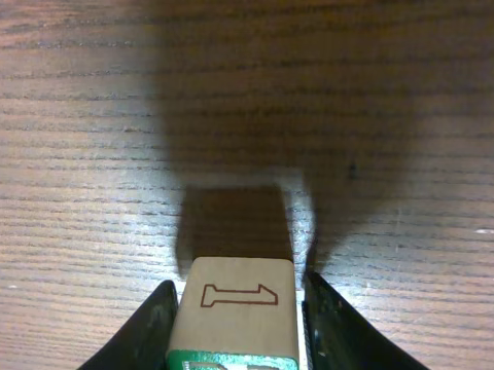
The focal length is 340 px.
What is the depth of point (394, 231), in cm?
8.7
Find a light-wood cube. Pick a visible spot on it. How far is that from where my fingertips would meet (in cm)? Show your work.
Where the fingertips would meet: at (231, 305), depth ≈ 9.5 cm
Light-wood cube: at (234, 333), depth ≈ 7.6 cm
Ahead = object depth - fingertip depth = 7.6 - 9.5 = -1.9 cm
Right of the fingertips ≈ 0.1 cm
Down from the fingertips ≈ -0.1 cm
Total distance = √(ahead² + right² + down²) = √((-1.9)² + 0.1² + (-0.1)²) = 1.9 cm
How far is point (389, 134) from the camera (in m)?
0.075
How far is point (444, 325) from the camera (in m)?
0.100
